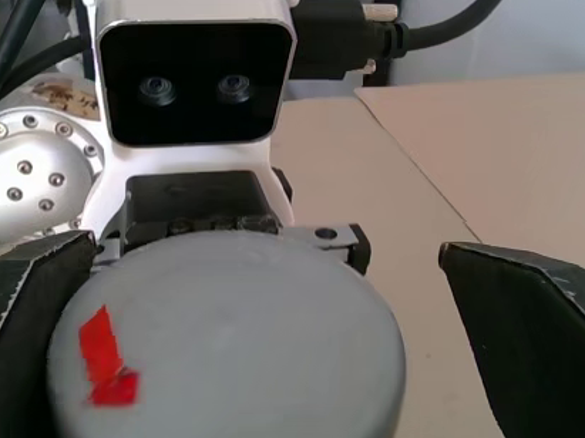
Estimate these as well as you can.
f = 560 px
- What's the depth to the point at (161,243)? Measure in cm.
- approx. 9.1 cm
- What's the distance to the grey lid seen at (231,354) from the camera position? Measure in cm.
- approx. 7.2 cm
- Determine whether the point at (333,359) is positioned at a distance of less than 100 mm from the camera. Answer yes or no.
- yes
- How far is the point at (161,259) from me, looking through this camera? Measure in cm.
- approx. 8.6 cm
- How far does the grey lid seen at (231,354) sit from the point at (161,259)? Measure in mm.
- approx. 22 mm
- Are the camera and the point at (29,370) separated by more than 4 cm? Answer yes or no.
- yes
